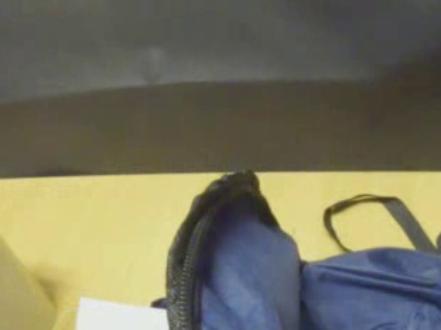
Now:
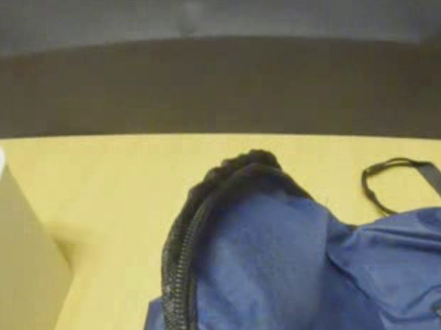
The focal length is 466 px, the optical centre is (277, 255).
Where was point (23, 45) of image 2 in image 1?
[6, 92]
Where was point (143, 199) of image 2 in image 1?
[121, 242]
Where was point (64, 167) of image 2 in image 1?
[52, 208]
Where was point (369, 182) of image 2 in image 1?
[332, 219]
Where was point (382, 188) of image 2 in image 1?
[344, 225]
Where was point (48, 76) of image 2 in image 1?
[33, 121]
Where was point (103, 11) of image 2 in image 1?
[75, 60]
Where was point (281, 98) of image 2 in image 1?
[248, 139]
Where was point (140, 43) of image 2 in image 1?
[112, 89]
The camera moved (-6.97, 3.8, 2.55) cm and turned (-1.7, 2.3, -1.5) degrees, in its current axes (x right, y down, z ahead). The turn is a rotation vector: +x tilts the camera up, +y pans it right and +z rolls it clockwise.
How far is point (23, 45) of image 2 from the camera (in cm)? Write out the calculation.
Same point in image 1: (6, 92)
Lens distortion: too large to triangulate
Estimated depth ≈ 61.1 cm
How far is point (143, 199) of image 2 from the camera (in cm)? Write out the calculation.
Same point in image 1: (121, 242)
Lens distortion: too large to triangulate
Estimated depth ≈ 62.4 cm
